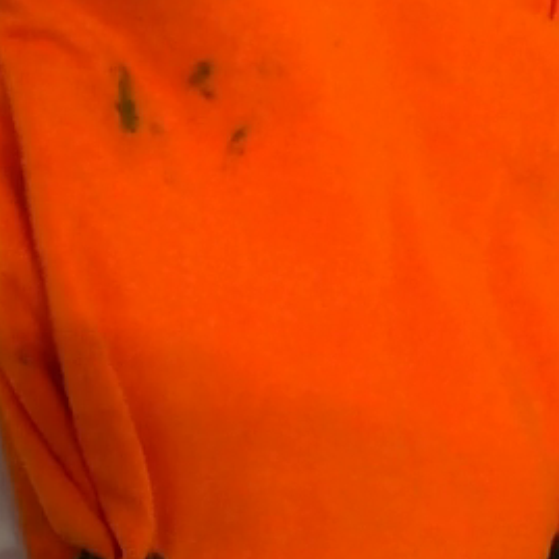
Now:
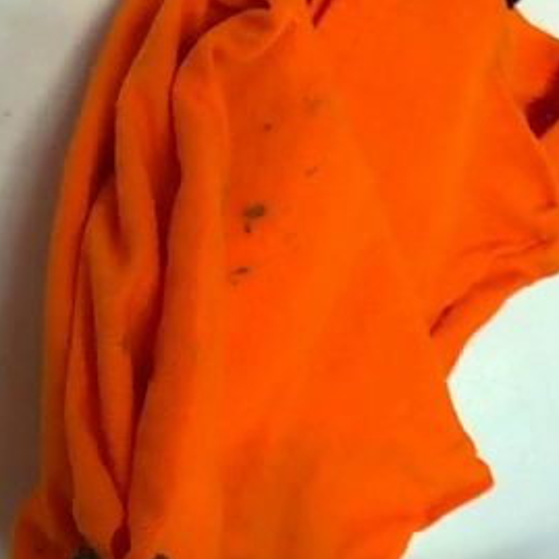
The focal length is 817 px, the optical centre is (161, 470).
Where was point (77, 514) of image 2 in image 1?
moved
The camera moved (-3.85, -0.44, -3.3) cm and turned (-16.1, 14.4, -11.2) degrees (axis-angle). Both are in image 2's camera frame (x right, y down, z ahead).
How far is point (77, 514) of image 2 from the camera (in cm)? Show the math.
Match in image 1: it moved, so can't triangulate
Depth by eye: about 15.8 cm
